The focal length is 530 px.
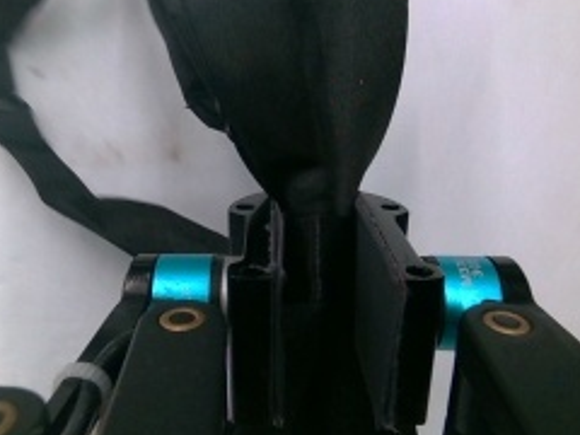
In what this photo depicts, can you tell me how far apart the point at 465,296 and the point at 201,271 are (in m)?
0.040

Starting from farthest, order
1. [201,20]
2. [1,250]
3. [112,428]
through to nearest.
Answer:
1. [1,250]
2. [201,20]
3. [112,428]

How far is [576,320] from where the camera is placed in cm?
13.8

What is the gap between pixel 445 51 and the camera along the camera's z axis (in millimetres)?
148

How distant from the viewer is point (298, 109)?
0.298ft

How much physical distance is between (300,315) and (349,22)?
0.051 meters

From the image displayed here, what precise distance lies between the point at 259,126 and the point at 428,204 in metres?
0.066

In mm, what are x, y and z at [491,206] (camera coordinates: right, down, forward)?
(53, -3, 142)

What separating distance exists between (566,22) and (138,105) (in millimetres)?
122

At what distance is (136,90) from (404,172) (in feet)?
0.254

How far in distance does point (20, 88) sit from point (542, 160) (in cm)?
14.6

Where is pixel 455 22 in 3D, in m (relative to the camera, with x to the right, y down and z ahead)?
(0.046, -0.055, 0.149)

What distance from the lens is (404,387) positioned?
0.081 meters

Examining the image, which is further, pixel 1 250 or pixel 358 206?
pixel 1 250

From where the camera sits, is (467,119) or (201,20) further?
(467,119)

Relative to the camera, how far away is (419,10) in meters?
0.149

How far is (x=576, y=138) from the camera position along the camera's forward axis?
0.475 ft

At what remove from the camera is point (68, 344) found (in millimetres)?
135

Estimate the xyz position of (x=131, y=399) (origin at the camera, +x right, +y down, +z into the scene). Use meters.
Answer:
(-0.017, 0.019, 0.055)

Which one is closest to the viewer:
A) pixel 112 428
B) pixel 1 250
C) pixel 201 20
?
pixel 112 428

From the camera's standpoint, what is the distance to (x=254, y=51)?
0.088 m

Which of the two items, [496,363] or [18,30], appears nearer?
[496,363]

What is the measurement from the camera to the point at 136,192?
14.0 cm
